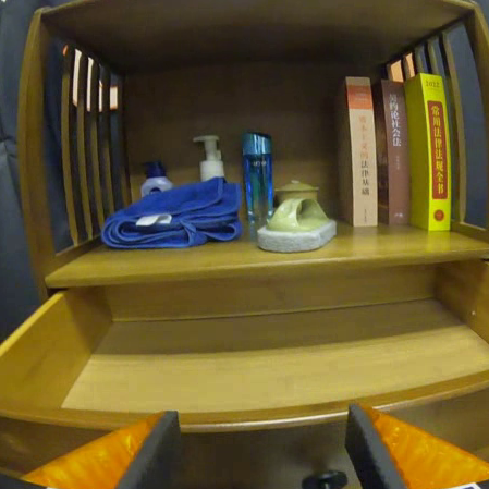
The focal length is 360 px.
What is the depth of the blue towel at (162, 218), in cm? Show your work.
Physical size ≈ 19.7 cm
Edges: (102, 228), (239, 206)
Apparent size = √((239 - 102)² + (228 - 206)²) = 139 px
Distance from the camera = focal length · physical size / apparent size = 360 · 19.7 / 139 = 51.0 cm
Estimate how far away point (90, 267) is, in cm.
39.6
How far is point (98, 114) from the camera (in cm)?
50.0
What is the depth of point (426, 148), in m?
0.460
